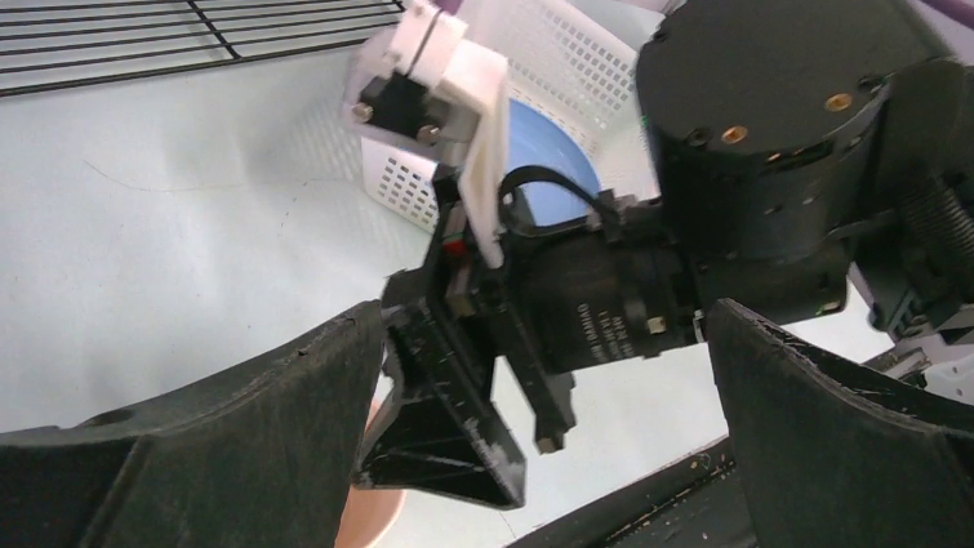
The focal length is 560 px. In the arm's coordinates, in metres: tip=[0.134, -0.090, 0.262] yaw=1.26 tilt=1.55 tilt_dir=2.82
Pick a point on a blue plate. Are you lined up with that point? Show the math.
Blue plate: pixel (541, 146)
Spot straight below the gripper: (477, 381)
Offset right in the image ≈ 0.117 m
Offset up in the image ≈ 0.364 m
Image right, in the arm's axes = (cos(yaw), sin(yaw)) = (cos(1.26), sin(1.26)) = (0.306, 0.952)
Image up, in the arm's axes = (-sin(yaw), cos(yaw)) = (-0.952, 0.306)
Move = offset right · image right + offset up · image up = 0.117 · (0.306, 0.952) + 0.364 · (-0.952, 0.306) = (-0.311, 0.223) m
Target = tip + move = (0.134, -0.090) + (-0.311, 0.223) = (-0.177, 0.133) m
Length of the move = √((-0.311)² + 0.223²) = 0.383 m
Lined up (within 0.02 m)? 0.383 ≥ 0.02, so no
